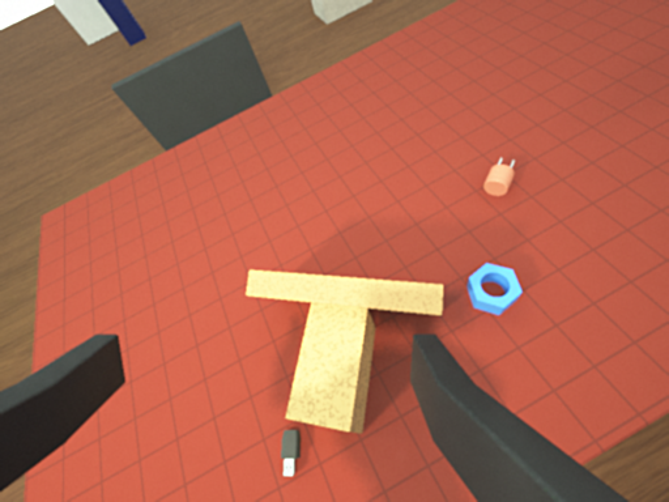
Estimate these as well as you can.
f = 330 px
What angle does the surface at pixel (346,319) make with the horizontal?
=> 0 degrees
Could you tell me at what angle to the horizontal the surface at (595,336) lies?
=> 0 degrees
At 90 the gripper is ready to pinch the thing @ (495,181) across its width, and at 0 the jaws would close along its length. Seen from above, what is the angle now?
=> 60 degrees
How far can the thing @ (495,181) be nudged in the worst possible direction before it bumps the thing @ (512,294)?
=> 9.6 cm
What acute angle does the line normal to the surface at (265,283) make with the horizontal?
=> 70 degrees
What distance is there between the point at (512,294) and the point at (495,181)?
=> 12.7 cm
